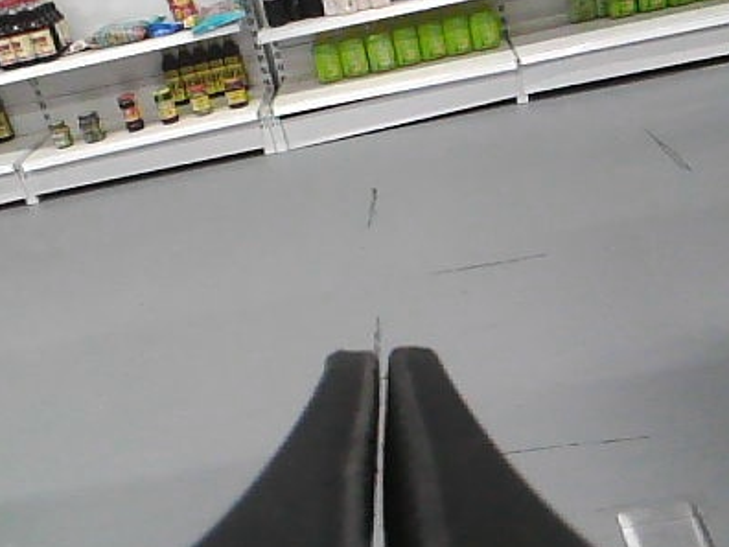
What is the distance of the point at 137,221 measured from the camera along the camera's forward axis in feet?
9.710

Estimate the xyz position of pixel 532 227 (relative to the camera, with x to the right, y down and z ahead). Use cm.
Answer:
(42.3, -11.5, 229.8)

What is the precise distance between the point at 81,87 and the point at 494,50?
5.308ft

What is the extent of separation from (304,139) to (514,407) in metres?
1.817

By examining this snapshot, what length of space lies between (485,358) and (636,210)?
2.248ft

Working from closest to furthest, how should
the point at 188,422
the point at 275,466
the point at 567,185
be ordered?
the point at 275,466 → the point at 188,422 → the point at 567,185

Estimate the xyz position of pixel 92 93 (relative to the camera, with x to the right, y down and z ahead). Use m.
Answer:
(-1.077, -0.715, 3.589)

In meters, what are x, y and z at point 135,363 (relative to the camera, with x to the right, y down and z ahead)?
(-0.524, 0.204, 2.126)

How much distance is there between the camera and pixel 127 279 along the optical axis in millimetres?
2575

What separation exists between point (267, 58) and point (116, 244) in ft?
3.558

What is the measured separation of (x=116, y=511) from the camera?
5.488ft

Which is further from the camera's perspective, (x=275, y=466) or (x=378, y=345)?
(x=378, y=345)

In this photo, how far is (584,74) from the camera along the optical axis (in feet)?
10.330

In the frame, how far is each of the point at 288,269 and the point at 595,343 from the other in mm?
895

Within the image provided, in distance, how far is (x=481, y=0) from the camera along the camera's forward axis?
10.683 ft

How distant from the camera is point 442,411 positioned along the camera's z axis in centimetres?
10.3

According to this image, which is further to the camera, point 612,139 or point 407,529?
point 612,139

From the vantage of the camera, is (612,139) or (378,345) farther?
(612,139)

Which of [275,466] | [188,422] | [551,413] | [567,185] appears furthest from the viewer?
[567,185]

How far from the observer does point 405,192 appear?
2.690 meters

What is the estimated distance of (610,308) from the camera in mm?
1898

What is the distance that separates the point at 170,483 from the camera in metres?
1.709

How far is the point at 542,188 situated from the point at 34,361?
138.3 centimetres
